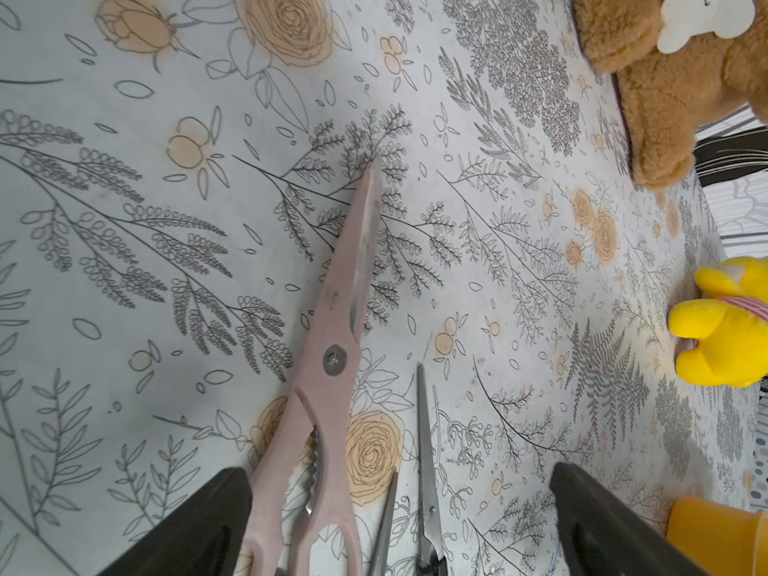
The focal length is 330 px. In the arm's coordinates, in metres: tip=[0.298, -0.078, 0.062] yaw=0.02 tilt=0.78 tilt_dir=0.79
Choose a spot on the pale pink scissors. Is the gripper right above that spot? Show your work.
Pale pink scissors: pixel (328, 366)
Spot straight below the gripper: (328, 432)
Error right in the image ~ 0.000 m
Error up in the image ~ 0.025 m
Image right, in the arm's axes = (cos(yaw), sin(yaw)) = (cos(0.02), sin(0.02)) = (1.000, 0.020)
Image up, in the arm's axes = (-sin(yaw), cos(yaw)) = (-0.020, 1.000)
Move = error right * image right + error up * image up = 0.000 * (1.000, 0.020) + 0.025 * (-0.020, 1.000) = (-0.001, 0.025) m
Goal = tip + move = (0.298, -0.078) + (-0.001, 0.025) = (0.297, -0.053) m
Length of the move = sqrt((-0.001)**2 + 0.025**2) = 0.025 m
Lined up (within 0.02 m)? 0.025 >= 0.02, so no
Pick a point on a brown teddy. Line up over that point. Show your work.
Brown teddy: pixel (675, 81)
Spot straight below the gripper: (328, 432)
Error right in the image ~ 0.278 m
Error up in the image ~ 0.216 m
Image right, in the arm's axes = (cos(yaw), sin(yaw)) = (cos(0.02), sin(0.02)) = (1.000, 0.020)
Image up, in the arm's axes = (-sin(yaw), cos(yaw)) = (-0.020, 1.000)
Move = error right * image right + error up * image up = 0.278 * (1.000, 0.020) + 0.216 * (-0.020, 1.000) = (0.274, 0.222) m
Goal = tip + move = (0.298, -0.078) + (0.274, 0.222) = (0.572, 0.144) m
Length of the move = sqrt(0.274**2 + 0.222**2) = 0.353 m
Lined up before moving (within 0.02 m)? 0.353 >= 0.02, so no
